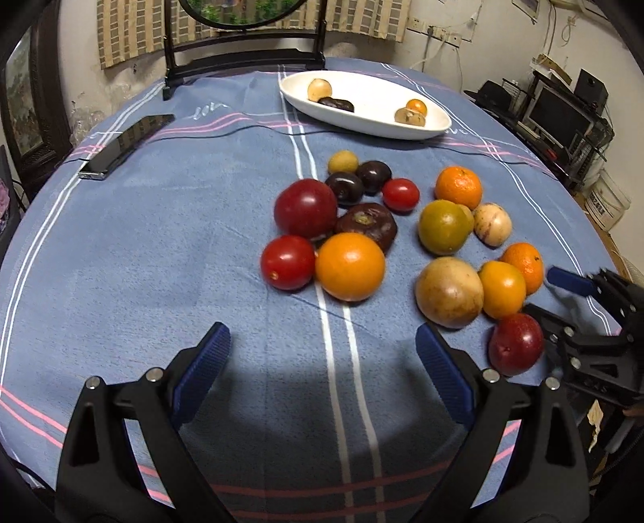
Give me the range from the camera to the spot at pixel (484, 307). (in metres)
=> Roughly 0.136 m.
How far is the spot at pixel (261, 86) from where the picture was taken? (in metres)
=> That's 0.361 m.
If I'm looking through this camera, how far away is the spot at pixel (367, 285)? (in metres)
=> 0.125 m from the camera.
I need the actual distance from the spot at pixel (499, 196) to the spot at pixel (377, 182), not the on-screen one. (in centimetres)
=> About 17.1 cm.
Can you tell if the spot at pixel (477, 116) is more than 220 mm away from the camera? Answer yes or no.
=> Yes.
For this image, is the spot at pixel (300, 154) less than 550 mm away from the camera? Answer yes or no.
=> Yes.
